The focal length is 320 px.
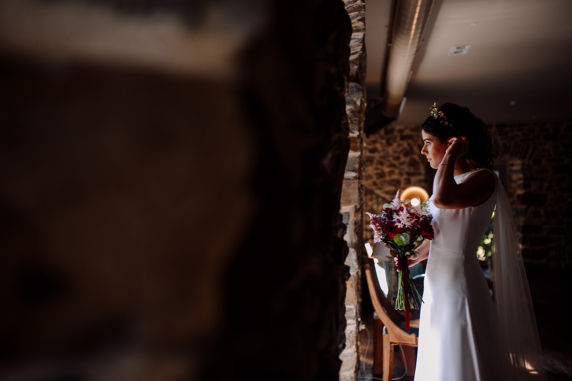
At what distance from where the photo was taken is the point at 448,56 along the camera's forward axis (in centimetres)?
453

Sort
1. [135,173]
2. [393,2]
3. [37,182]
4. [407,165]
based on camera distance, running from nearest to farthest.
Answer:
[37,182] → [135,173] → [393,2] → [407,165]

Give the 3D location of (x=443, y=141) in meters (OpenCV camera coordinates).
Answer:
(0.86, -0.27, 1.77)

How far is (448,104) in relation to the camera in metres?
1.87

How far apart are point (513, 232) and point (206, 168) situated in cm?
223

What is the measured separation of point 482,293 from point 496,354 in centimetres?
29

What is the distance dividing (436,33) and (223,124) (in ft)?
14.6

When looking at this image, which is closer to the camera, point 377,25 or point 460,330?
point 460,330

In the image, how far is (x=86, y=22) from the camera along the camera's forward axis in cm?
24

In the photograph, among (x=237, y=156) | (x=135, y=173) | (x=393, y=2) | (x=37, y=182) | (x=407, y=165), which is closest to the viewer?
(x=37, y=182)

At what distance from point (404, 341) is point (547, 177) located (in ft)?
26.6

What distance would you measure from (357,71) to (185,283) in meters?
2.22

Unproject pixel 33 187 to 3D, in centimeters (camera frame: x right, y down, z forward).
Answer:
(-16, 0, 20)

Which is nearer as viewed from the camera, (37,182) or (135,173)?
(37,182)

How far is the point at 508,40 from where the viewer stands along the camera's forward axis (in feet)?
13.5

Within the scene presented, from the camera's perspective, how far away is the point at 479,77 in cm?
531

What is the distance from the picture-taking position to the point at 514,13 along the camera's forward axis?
3480 mm

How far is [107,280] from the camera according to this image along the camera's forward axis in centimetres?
23

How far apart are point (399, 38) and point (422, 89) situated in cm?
270

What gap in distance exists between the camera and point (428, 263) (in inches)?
69.7

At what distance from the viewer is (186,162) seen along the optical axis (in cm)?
28

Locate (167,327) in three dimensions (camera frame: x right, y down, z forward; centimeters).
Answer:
(-10, 11, 26)

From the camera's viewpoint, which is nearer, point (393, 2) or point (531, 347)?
point (531, 347)
